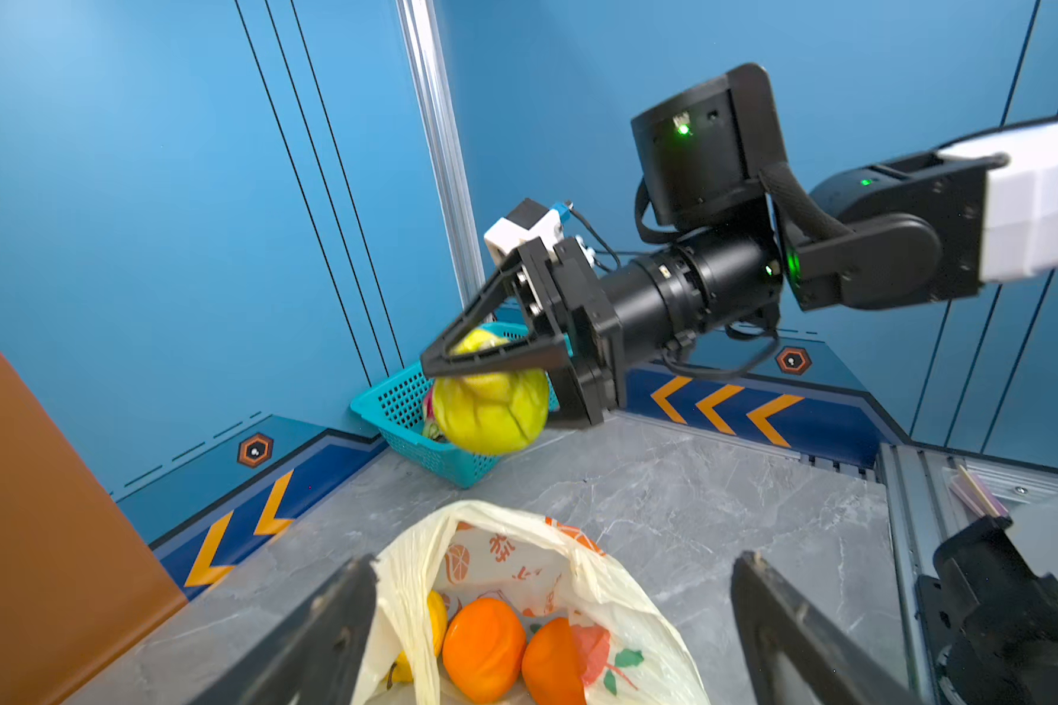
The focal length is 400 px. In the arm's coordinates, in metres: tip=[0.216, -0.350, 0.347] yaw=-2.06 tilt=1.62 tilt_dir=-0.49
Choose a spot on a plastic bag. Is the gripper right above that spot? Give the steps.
Plastic bag: at (475, 551)
Where the gripper would land: below the picture
Offset right in the picture ≈ -0.089 m
Offset up in the picture ≈ 0.193 m
Picture right, in the arm's axes = (cos(yaw), sin(yaw)) = (cos(-2.06), sin(-2.06)) = (-0.470, -0.883)
Picture up, in the arm's axes = (-sin(yaw), cos(yaw)) = (0.883, -0.470)
Move = offset right × picture right + offset up × picture up = -0.089 × (-0.470, -0.883) + 0.193 × (0.883, -0.470) = (0.212, -0.012) m
Target = tip + move = (0.216, -0.350) + (0.212, -0.012) = (0.428, -0.362) m
Distance to move = √(0.212² + (-0.012)²) = 0.212 m
Lined up (within 0.02 m)? 0.212 ≥ 0.02, so no
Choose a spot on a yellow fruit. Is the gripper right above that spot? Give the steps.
Yellow fruit: at (491, 410)
Where the gripper would land: below the picture
Offset right in the picture ≈ -0.037 m
Offset up in the picture ≈ 0.125 m
Picture right, in the arm's axes = (cos(yaw), sin(yaw)) = (cos(-2.06), sin(-2.06)) = (-0.470, -0.883)
Picture up, in the arm's axes = (-sin(yaw), cos(yaw)) = (0.883, -0.470)
Move = offset right × picture right + offset up × picture up = -0.037 × (-0.470, -0.883) + 0.125 × (0.883, -0.470) = (0.128, -0.026) m
Target = tip + move = (0.216, -0.350) + (0.128, -0.026) = (0.344, -0.376) m
Distance to move = √(0.128² + (-0.026)²) = 0.131 m
Lined up (within 0.02 m)? 0.131 ≥ 0.02, so no
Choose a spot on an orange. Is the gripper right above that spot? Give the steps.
Orange: at (483, 647)
Where the gripper would land: below the picture
Offset right in the picture ≈ -0.090 m
Offset up in the picture ≈ 0.161 m
Picture right, in the arm's axes = (cos(yaw), sin(yaw)) = (cos(-2.06), sin(-2.06)) = (-0.470, -0.883)
Picture up, in the arm's axes = (-sin(yaw), cos(yaw)) = (0.883, -0.470)
Move = offset right × picture right + offset up × picture up = -0.090 × (-0.470, -0.883) + 0.161 × (0.883, -0.470) = (0.184, 0.004) m
Target = tip + move = (0.216, -0.350) + (0.184, 0.004) = (0.400, -0.346) m
Distance to move = √(0.184² + 0.004²) = 0.184 m
Lined up (within 0.02 m)? 0.184 ≥ 0.02, so no
